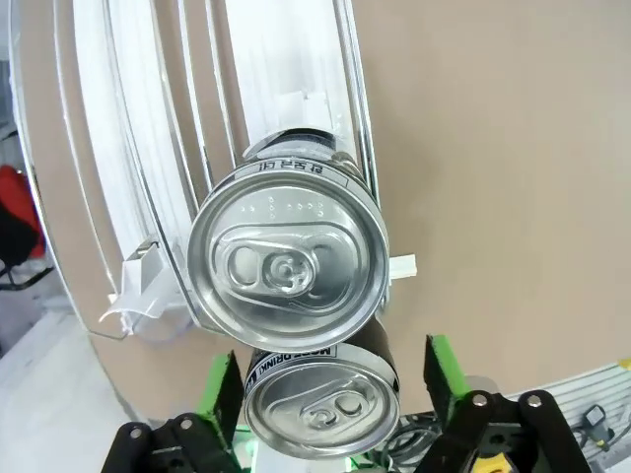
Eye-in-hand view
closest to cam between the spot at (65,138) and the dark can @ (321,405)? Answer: The dark can @ (321,405)
